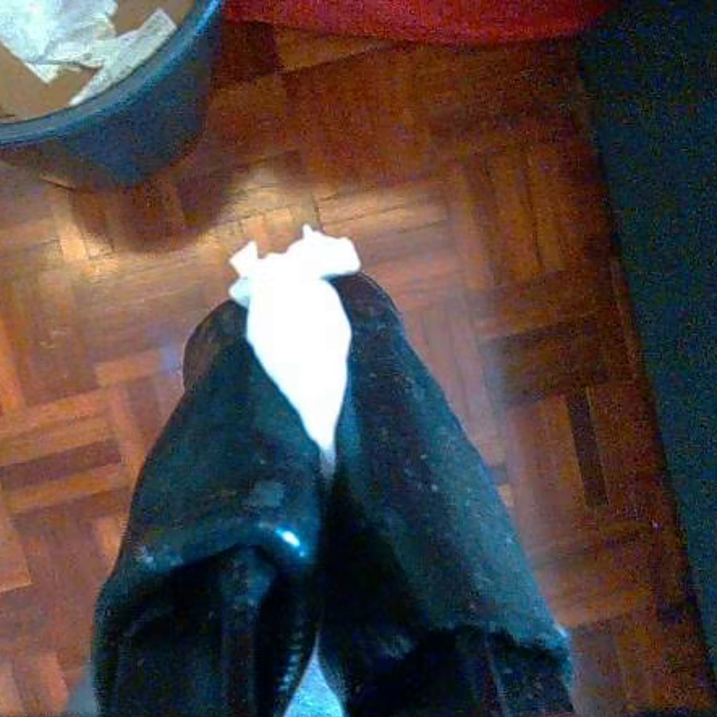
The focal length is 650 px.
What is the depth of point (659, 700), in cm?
73.7
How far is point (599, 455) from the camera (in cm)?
68.7
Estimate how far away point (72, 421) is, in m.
0.648
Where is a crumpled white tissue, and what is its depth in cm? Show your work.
Position in the image: (296, 326)
Edges: (246, 336), (349, 347)
Size in pixels = √((349 - 246)² + (347 - 336)²) = 104 px
True size ≈ 1.0 cm
Depth = focal length · true size / size in pixels = 650 · 1.0 / 104 = 6.2 cm
